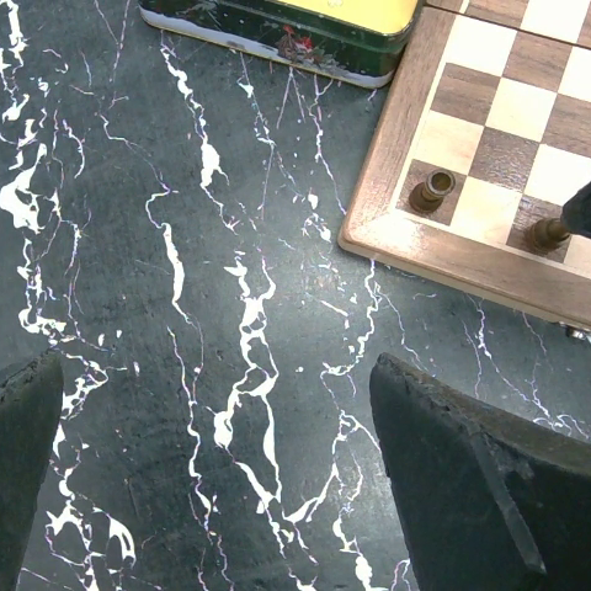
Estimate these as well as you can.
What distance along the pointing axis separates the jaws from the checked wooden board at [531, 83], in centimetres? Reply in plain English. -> Only counting the approach direction, the checked wooden board at [531, 83] is forward of the fingertip plane by 19.5 centimetres.
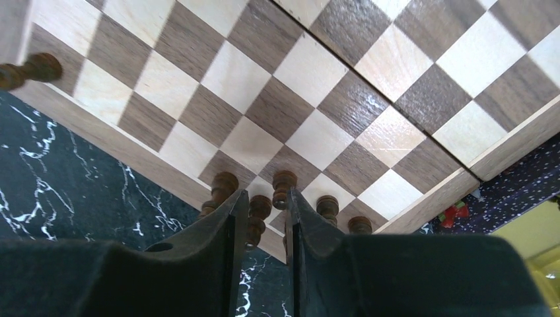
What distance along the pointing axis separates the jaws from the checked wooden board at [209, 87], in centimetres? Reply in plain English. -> Only counting the approach direction, the checked wooden board at [209, 87] is forward of the fingertip plane by 5.7 centimetres.
